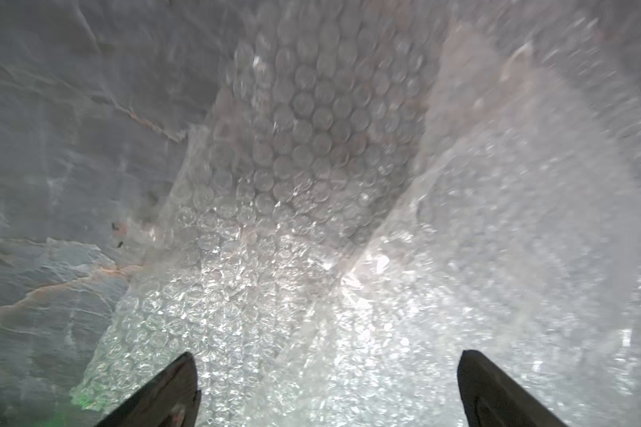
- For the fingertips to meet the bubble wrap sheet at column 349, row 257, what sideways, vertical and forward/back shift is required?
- Head 0.4 inches right, 0.2 inches up and 2.6 inches forward.
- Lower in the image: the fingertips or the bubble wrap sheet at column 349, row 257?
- The fingertips are lower in the image.
